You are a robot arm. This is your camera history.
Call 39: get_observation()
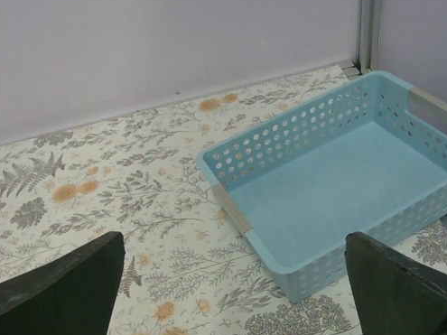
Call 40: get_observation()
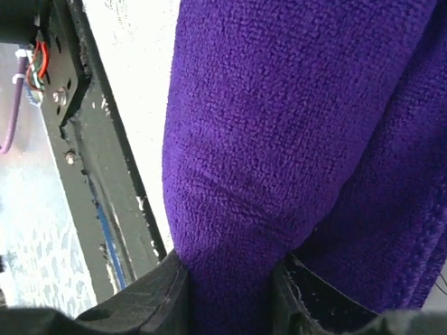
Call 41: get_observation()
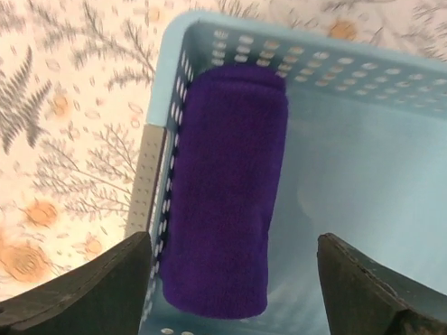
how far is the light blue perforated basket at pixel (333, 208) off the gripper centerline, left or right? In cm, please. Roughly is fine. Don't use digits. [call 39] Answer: right by twelve centimetres
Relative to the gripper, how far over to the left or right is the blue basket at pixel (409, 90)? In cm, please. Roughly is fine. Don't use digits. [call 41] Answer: right by eleven centimetres
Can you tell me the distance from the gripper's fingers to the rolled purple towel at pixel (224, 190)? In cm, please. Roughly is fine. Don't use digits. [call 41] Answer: eight centimetres
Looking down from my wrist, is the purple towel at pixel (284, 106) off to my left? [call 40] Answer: no
